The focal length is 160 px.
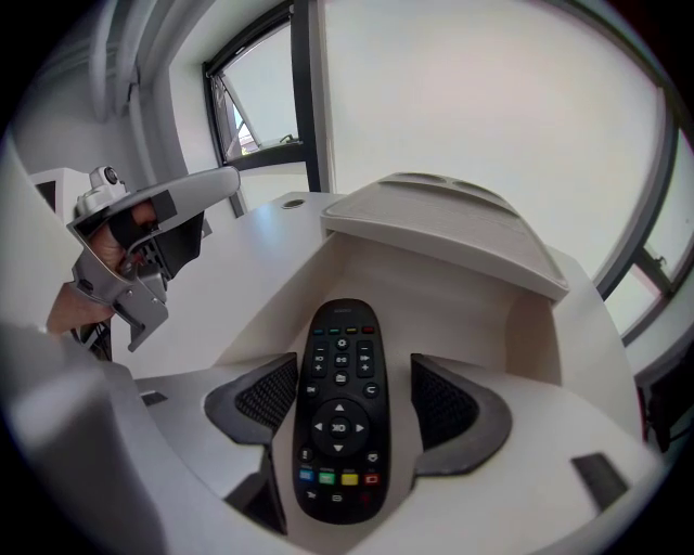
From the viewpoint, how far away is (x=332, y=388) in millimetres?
89

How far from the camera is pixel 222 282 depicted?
215 millimetres

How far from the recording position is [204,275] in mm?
229

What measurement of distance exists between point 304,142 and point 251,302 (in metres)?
0.783

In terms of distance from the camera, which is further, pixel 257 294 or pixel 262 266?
pixel 262 266

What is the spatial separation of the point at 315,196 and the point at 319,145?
39.0cm

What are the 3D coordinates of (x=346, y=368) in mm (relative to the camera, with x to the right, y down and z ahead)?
(-2, 58, 97)

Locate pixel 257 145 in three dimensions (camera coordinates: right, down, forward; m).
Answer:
(-0.778, -1.104, 1.047)

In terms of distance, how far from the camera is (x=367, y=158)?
2.115 ft

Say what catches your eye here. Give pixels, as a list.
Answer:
- remote control [338,413]

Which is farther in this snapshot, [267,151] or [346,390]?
[267,151]

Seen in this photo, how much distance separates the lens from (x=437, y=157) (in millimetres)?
522

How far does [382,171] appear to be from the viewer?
0.659m

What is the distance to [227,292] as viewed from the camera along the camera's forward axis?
0.661 ft

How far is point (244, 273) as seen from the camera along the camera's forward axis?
0.746 ft

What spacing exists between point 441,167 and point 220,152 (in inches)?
58.69

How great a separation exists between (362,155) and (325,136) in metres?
0.198

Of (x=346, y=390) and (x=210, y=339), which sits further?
(x=210, y=339)
